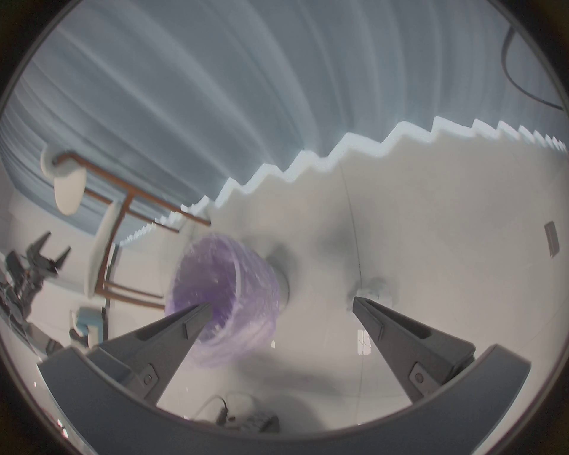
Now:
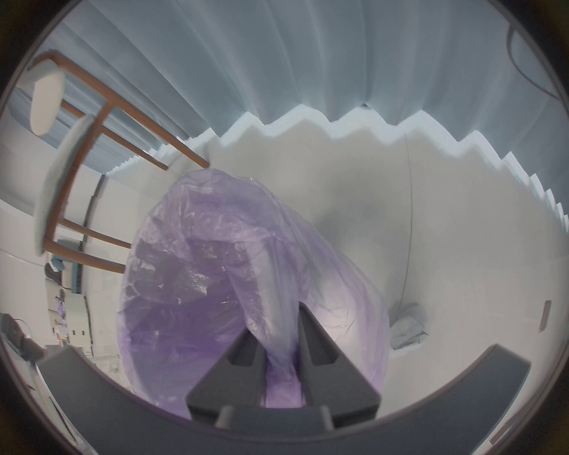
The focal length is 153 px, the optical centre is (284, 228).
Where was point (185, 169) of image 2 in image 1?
[193, 231]
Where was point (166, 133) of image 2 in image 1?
[173, 205]
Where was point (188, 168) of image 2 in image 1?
[195, 229]
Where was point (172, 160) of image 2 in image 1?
[181, 224]
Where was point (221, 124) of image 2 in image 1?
[213, 191]
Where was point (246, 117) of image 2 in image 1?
[230, 181]
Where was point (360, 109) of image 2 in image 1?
[304, 152]
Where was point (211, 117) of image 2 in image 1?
[204, 189]
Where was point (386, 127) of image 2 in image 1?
[323, 159]
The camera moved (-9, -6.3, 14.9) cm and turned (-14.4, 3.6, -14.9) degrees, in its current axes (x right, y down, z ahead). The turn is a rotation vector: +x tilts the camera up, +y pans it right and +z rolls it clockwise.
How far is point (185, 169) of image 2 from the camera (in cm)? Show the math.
Match in image 1: (193, 231)
Lens distortion: too large to triangulate
Depth ≈ 56.4 cm
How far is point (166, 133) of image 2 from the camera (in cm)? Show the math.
Match in image 1: (173, 205)
Lens distortion: too large to triangulate
Depth ≈ 33.1 cm
